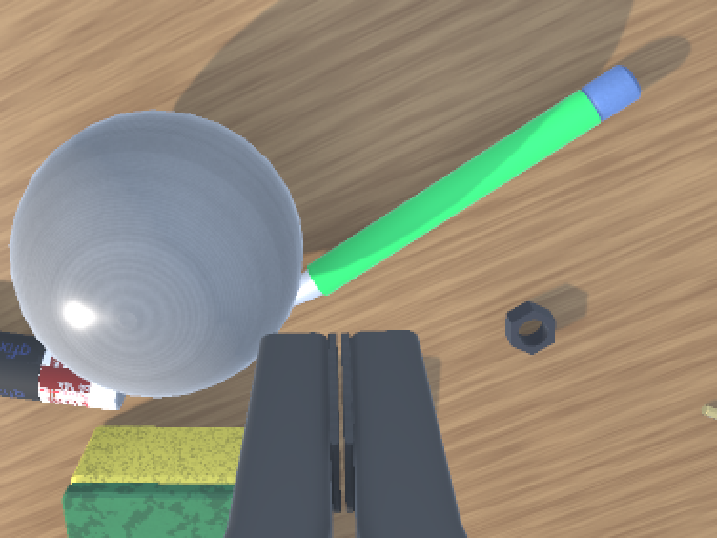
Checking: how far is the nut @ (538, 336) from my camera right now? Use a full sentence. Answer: The camera is separated from the nut @ (538, 336) by 219 mm.
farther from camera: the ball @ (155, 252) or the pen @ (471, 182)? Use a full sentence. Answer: Between the ball @ (155, 252) and the pen @ (471, 182), the greater distance from the camera belongs to the pen.
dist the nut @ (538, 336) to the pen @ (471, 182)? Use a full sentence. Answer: From the nut @ (538, 336) to the pen @ (471, 182) it is 56 mm.
